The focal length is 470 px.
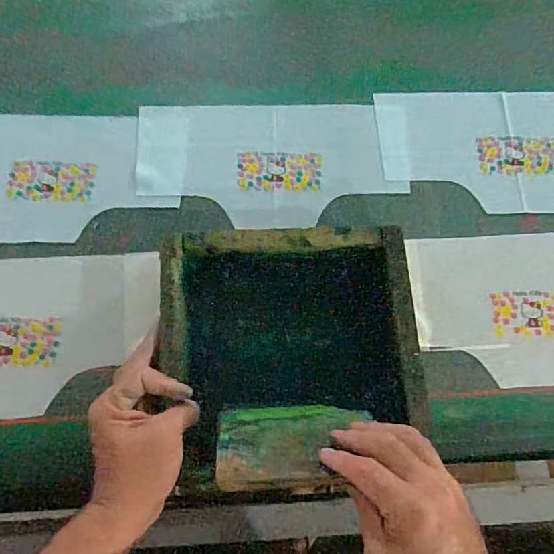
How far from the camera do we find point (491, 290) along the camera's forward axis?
0.525 meters

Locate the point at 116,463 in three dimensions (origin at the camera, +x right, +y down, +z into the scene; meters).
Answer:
(-0.130, 0.151, 0.379)

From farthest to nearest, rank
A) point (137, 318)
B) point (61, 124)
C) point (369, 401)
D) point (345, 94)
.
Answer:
point (345, 94) > point (61, 124) > point (137, 318) > point (369, 401)

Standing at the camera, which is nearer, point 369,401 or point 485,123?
point 369,401

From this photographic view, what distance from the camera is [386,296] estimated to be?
471mm

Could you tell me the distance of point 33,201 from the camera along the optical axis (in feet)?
1.803

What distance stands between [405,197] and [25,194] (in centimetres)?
44.9

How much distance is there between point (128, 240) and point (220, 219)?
0.108 meters

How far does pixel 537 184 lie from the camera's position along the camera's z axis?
561 millimetres

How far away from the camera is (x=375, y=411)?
1.488 ft

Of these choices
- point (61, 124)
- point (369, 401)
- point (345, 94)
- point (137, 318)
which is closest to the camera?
point (369, 401)

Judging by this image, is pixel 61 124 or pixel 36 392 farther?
pixel 61 124

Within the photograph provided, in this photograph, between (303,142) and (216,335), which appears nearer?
(216,335)

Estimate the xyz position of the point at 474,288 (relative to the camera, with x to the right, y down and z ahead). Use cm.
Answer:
(22.1, 1.2, 52.4)

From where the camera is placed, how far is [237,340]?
47.8 cm

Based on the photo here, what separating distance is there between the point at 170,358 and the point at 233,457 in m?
0.115

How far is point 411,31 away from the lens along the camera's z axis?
0.848 metres

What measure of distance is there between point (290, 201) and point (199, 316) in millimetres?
178

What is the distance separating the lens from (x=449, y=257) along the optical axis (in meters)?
0.529

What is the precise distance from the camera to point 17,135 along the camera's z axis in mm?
563

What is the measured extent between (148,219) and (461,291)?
14.38 inches

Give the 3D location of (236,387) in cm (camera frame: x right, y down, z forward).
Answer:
(-4.1, 11.1, 46.9)

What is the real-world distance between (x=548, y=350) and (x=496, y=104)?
314 mm
